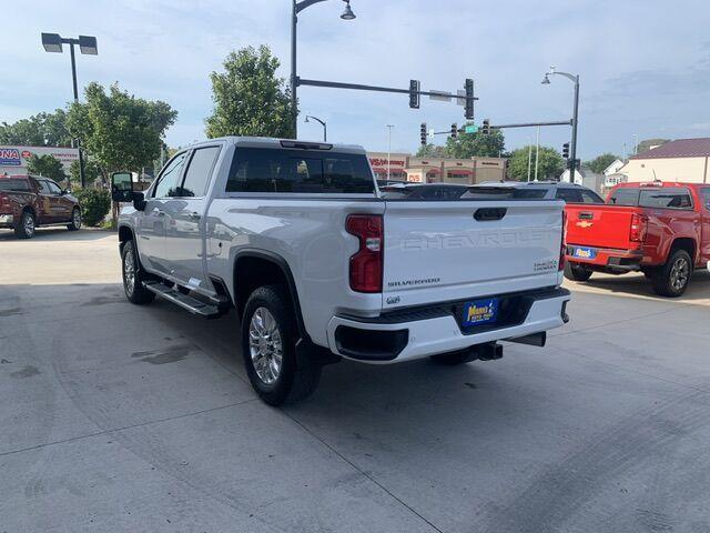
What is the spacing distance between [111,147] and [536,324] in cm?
2014

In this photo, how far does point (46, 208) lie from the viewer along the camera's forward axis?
56.1 feet

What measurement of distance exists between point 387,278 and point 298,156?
2.62 metres

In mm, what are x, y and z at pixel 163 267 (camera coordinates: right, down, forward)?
(-2168, 6, 6387)

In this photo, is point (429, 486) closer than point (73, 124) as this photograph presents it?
Yes

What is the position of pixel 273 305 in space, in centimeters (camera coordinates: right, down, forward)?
(-58, 28, 403)

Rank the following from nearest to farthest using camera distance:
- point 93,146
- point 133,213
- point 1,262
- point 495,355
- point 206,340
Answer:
point 495,355
point 206,340
point 133,213
point 1,262
point 93,146

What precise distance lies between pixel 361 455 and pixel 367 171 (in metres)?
3.33

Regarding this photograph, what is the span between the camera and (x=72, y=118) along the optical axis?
21.6 metres

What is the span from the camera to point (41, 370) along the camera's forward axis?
5.04 meters

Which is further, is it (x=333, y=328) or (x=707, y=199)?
(x=707, y=199)

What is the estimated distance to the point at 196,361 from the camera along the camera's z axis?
538 cm

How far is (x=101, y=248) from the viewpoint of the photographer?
14.4 metres

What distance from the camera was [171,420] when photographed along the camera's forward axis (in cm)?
403

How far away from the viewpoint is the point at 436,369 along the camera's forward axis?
534 cm

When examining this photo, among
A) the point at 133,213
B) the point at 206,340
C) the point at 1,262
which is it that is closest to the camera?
the point at 206,340

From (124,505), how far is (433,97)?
24639mm

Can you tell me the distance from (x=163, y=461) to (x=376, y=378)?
2.13 meters

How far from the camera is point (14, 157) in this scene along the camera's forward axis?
57.9 m

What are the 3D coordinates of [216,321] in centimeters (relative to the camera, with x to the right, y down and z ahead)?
(-169, 67, 691)

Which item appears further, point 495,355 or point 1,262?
point 1,262

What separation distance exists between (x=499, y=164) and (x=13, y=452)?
79.9m

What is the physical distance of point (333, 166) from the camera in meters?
5.79
